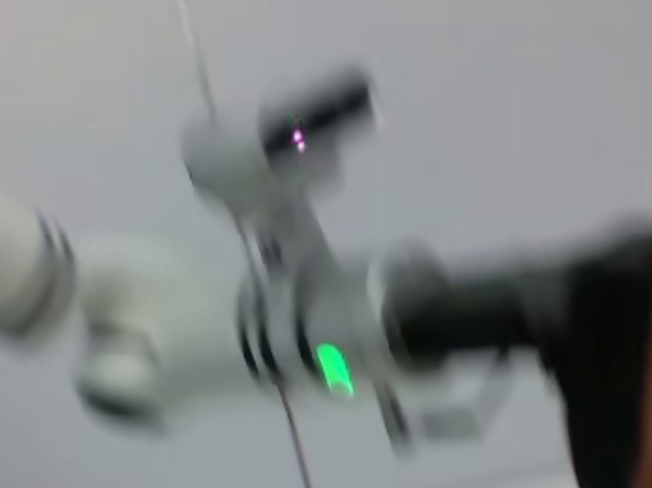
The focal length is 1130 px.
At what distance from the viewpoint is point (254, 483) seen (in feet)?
2.784

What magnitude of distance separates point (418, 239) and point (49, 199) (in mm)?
276

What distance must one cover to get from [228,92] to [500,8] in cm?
21.6

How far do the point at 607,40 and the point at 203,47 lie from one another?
0.309 metres

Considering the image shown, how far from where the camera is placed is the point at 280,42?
85.3 cm

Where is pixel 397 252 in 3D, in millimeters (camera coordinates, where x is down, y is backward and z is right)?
(7, -869, 54)

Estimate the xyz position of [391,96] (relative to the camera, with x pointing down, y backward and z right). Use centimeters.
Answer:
(-11.0, -86.8, 4.9)

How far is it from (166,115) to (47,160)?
9.2 centimetres

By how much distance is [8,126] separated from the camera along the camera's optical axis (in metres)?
0.818

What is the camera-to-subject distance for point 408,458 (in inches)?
34.15

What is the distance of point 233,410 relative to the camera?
33.34 inches

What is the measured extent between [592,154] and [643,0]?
122mm

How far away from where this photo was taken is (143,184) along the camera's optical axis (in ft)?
2.743

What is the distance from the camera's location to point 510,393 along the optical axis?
880mm

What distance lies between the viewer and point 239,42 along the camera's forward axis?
33.39 inches

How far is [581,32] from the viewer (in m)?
0.893

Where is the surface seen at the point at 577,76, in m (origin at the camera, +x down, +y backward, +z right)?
(-0.127, -0.892, 0.191)

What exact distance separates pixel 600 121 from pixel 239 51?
0.925 feet
